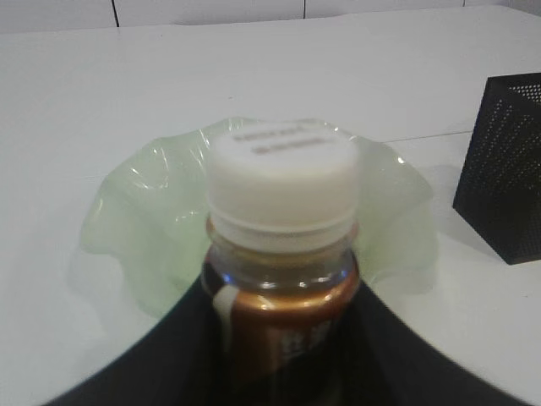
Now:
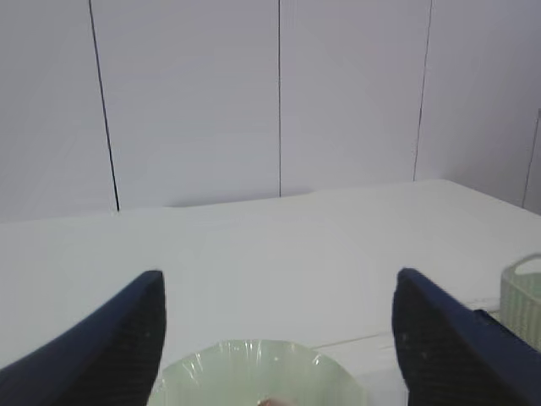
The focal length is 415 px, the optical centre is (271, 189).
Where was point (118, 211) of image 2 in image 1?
[118, 27]
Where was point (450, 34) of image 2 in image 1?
out of view
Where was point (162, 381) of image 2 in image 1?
[160, 149]
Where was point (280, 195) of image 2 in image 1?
[305, 17]
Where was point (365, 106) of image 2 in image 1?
out of view
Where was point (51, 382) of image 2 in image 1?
on the gripper
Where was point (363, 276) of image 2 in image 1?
[401, 86]
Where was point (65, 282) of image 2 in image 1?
[58, 86]
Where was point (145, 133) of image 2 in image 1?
out of view
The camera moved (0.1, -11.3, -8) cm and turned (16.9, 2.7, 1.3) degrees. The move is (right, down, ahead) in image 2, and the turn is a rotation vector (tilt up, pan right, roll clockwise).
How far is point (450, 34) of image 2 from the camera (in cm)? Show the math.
In image 1: out of view, so can't triangulate
Depth ≈ 109.0 cm
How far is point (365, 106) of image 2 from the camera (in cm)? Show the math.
In image 1: out of view, so can't triangulate
Depth ≈ 109.0 cm
